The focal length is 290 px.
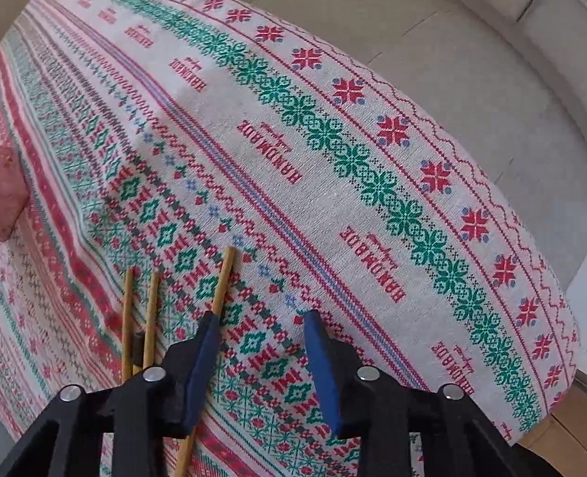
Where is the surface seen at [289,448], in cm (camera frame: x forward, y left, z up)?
(12.9, -0.1, -11.6)

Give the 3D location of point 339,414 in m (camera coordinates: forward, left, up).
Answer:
(0.068, -0.014, -0.048)

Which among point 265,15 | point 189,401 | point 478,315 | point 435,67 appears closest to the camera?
point 189,401

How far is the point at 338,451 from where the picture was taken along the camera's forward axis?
122 mm

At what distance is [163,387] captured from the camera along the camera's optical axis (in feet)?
0.225

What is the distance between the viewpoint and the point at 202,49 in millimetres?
135

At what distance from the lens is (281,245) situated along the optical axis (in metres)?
0.130

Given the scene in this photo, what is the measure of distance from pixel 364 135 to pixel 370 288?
0.068 m

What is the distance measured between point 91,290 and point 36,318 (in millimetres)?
94

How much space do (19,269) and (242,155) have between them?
23.2 cm

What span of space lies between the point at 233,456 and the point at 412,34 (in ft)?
2.124

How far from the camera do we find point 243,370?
0.132 m

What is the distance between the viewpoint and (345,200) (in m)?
0.125

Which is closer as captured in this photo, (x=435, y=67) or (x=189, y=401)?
(x=189, y=401)

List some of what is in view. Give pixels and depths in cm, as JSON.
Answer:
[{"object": "patterned tablecloth", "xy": [360, 137], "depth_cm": 12.3}]

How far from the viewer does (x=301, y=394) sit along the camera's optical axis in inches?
5.04

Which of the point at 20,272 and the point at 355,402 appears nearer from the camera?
the point at 355,402

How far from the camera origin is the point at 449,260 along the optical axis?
115mm
